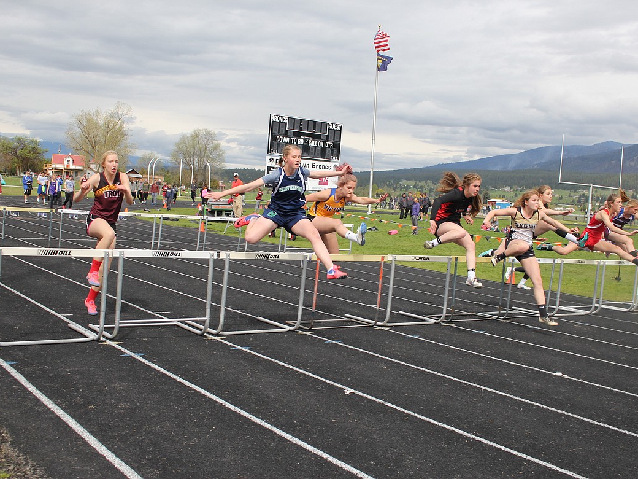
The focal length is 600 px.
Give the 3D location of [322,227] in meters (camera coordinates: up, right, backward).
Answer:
(0.15, 0.04, -7.77)

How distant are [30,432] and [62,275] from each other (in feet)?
22.6

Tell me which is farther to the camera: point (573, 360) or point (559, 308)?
point (559, 308)

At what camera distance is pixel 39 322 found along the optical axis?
275 inches

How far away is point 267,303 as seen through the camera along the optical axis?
9456mm

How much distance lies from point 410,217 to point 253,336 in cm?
2960

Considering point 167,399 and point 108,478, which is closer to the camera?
point 108,478

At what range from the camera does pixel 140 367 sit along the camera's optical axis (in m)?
5.61

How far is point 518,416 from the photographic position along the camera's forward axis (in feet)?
16.5

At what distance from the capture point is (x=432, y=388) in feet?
18.5

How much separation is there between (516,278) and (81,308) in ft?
39.1

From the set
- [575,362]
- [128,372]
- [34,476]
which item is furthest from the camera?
[575,362]

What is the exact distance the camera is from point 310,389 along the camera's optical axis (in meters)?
5.32

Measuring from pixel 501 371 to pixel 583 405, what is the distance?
108 cm

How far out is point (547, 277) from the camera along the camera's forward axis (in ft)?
54.1

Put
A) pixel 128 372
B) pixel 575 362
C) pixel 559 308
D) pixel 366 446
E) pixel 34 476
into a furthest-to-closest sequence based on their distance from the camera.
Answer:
1. pixel 559 308
2. pixel 575 362
3. pixel 128 372
4. pixel 366 446
5. pixel 34 476

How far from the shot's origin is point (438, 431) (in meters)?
4.54

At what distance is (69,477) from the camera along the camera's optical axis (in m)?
3.45

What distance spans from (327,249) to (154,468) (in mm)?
4657

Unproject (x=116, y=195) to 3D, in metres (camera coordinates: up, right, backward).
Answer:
(0.52, -2.38, -7.16)

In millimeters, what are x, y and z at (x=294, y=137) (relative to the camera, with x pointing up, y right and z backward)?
(5017, -1187, -29718)

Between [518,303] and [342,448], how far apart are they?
8566 mm

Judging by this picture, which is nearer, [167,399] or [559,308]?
[167,399]
